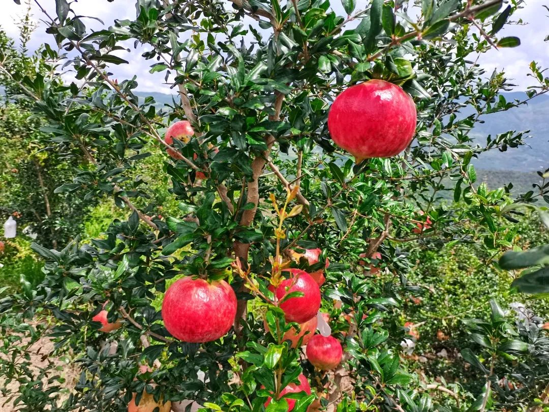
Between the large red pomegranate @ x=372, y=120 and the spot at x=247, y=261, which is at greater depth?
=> the spot at x=247, y=261
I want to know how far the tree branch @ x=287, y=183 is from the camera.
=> 62.9cm
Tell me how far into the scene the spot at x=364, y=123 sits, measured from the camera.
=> 45.6cm
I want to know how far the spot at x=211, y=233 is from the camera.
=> 58.4cm
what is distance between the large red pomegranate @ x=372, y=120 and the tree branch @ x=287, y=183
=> 20.6cm
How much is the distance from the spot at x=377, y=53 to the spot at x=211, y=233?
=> 31.6cm
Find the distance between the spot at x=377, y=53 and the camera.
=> 46.3cm
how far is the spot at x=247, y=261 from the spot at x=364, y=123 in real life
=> 31.4cm
